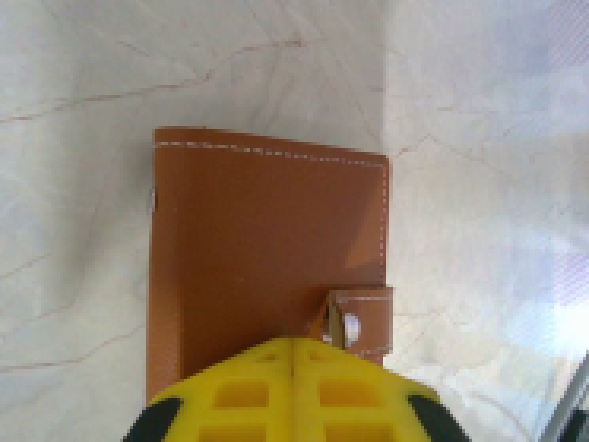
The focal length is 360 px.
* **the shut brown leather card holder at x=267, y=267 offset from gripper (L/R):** Left by 6 mm
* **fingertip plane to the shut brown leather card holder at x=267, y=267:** 8 mm
